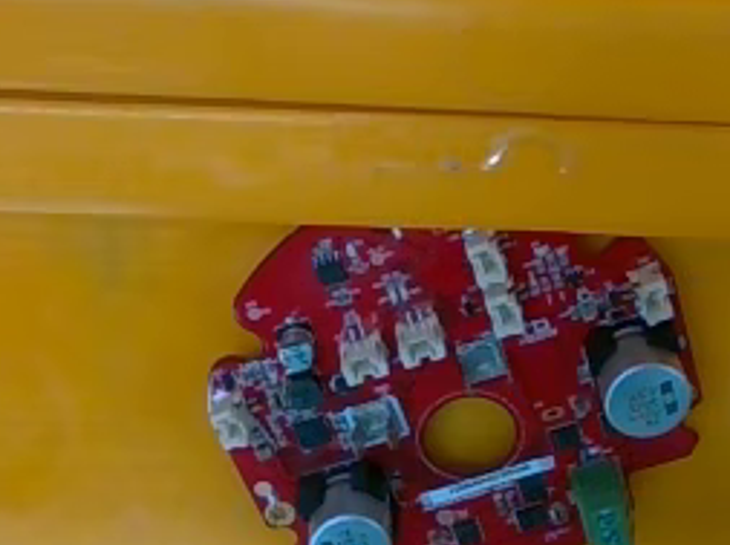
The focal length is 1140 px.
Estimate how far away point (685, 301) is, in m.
0.222
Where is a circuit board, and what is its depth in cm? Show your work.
Position in the image: (347, 350)
Endpoints: (212, 405), (691, 405)
Size in pixels = 691 − 212 = 479 px
True size ≈ 8.9 cm
Depth = focal length × true size ÷ size in pixels = 1140 × 8.9 ÷ 479 = 21.2 cm
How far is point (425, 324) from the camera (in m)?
0.208
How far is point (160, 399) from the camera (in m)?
0.225
